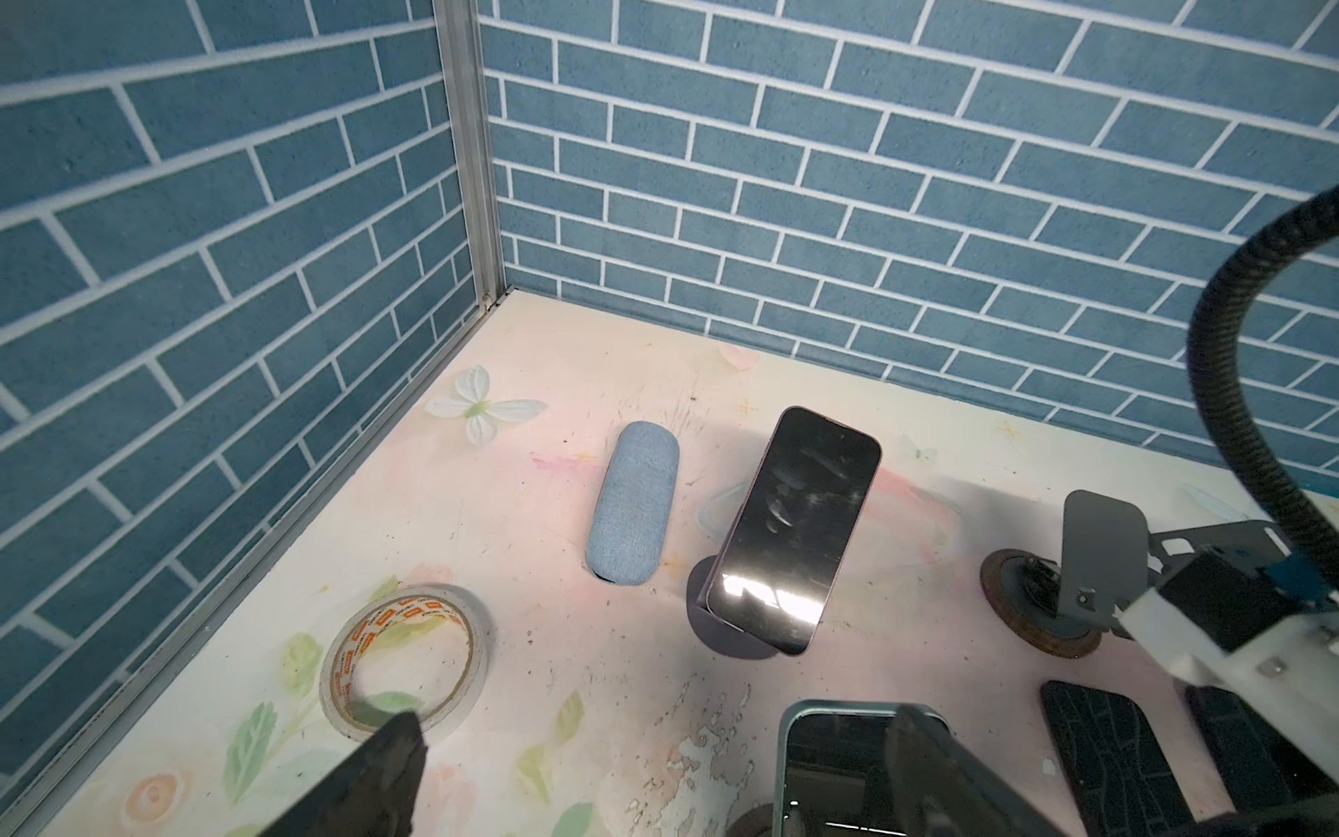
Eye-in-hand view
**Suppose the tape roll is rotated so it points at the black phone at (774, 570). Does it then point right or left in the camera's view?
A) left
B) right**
B) right

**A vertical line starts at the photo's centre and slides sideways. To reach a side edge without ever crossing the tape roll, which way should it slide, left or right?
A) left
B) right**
B) right

